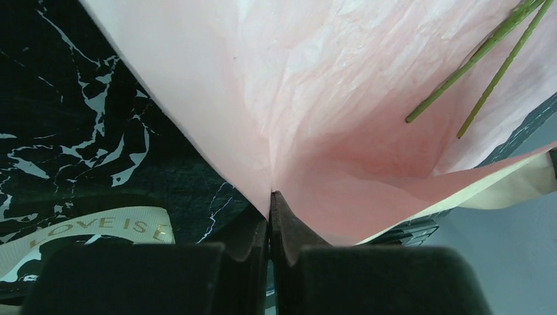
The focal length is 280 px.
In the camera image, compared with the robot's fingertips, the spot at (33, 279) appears lower.
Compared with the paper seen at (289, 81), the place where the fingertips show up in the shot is lower.
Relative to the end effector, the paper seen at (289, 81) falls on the right.
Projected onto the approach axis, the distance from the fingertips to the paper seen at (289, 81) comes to 3.9cm.
